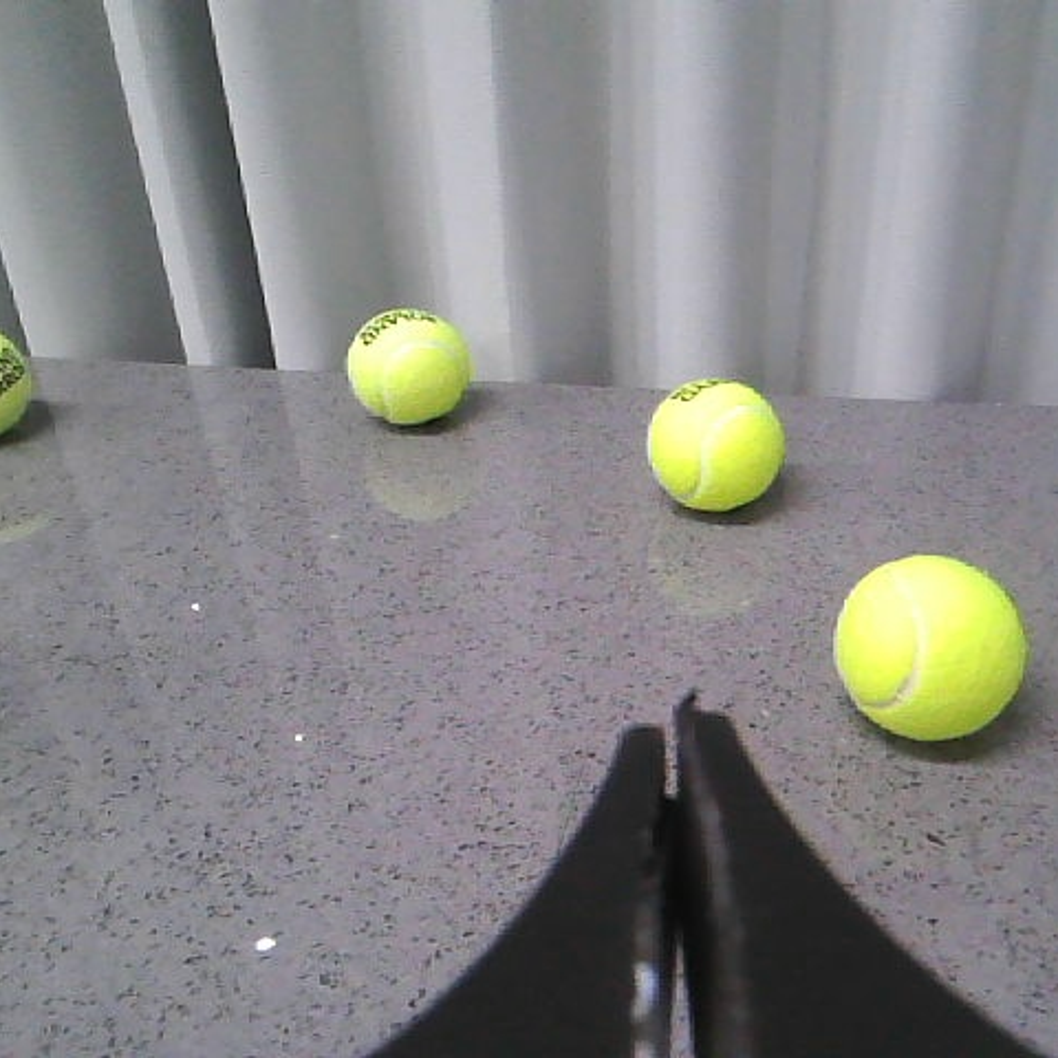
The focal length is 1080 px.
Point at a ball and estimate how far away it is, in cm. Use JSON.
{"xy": [926, 644], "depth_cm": 36.5}
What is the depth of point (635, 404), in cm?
67.5
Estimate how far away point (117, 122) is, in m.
0.685
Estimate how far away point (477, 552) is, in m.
0.516
